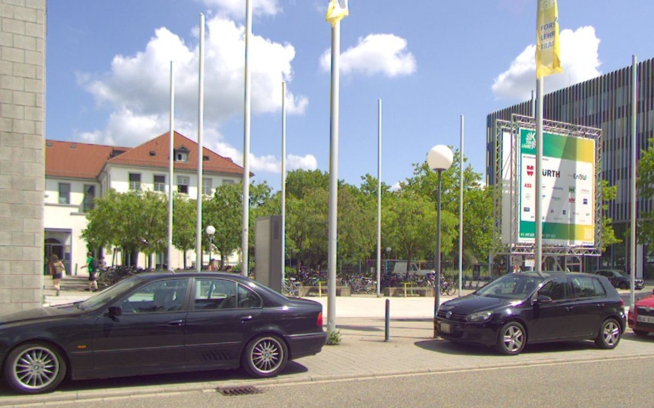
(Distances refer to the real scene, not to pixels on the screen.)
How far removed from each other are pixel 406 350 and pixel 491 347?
71.1 inches

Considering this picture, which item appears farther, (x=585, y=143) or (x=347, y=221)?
(x=347, y=221)

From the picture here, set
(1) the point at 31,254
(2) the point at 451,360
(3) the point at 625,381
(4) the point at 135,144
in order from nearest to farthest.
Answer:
(3) the point at 625,381 → (1) the point at 31,254 → (2) the point at 451,360 → (4) the point at 135,144

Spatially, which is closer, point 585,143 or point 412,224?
point 585,143

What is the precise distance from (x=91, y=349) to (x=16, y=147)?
3530 mm

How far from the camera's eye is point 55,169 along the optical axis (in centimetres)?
6956

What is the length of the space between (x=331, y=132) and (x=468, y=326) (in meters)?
4.40

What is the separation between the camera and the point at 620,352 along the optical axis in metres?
10.6

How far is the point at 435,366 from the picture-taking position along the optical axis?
8.72 meters

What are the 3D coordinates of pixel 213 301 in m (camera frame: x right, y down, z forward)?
(-1.76, 1.48, 8.96)

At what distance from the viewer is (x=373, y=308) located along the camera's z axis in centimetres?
1893

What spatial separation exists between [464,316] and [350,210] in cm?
2396

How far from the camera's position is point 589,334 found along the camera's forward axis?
37.1 ft

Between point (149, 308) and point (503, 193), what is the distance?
1138 centimetres

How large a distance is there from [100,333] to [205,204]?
2600 cm

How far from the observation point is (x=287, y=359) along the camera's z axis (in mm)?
8917

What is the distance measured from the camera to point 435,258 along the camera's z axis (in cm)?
1228

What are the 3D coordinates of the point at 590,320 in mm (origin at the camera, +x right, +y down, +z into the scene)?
(5242, 2223, 11287)

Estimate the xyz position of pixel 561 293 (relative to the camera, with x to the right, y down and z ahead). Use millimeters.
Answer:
(4625, 1705, 11242)

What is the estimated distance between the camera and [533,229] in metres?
13.5

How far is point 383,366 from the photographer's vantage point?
8.48m

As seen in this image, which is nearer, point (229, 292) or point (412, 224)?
point (229, 292)

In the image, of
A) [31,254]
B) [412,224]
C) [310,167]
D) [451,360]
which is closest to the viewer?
[31,254]
